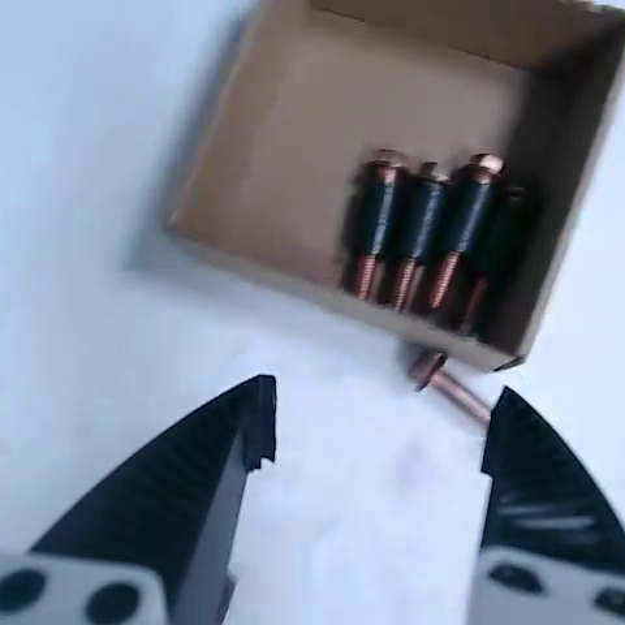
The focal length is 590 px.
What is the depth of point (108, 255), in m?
0.29
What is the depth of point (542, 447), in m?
0.11
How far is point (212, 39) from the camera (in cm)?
31.0
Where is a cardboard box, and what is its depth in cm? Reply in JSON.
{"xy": [442, 81], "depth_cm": 29.4}
